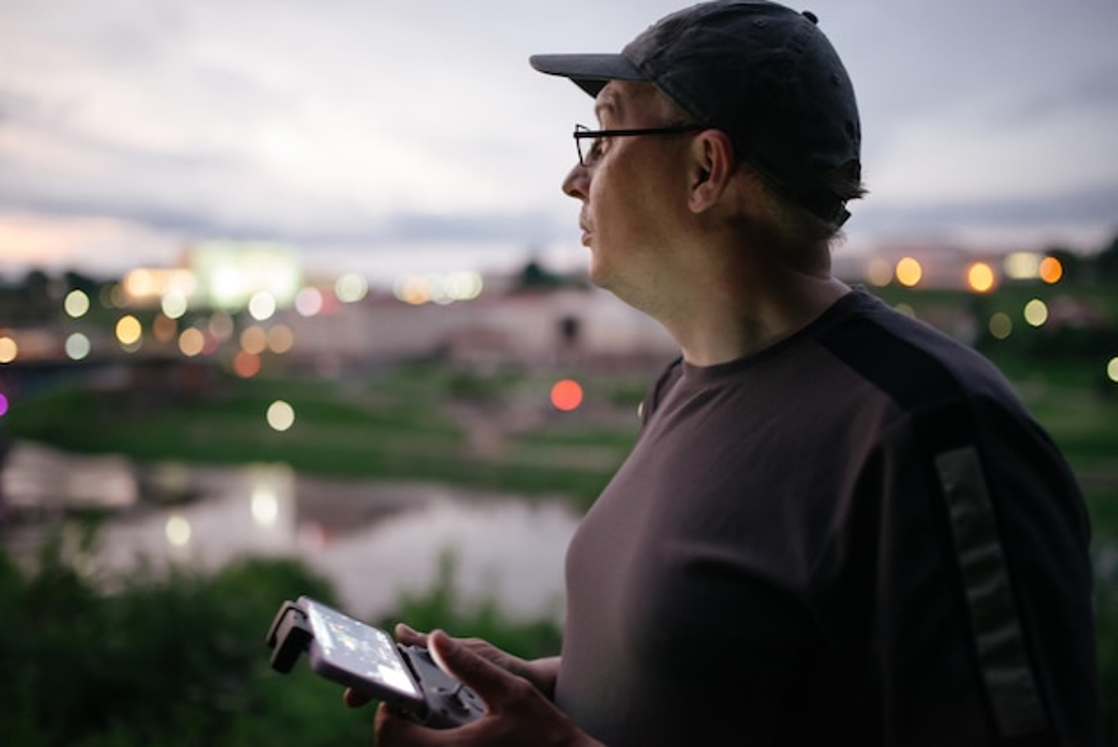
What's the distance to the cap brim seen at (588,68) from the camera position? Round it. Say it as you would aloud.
One hundred twenty-two centimetres.
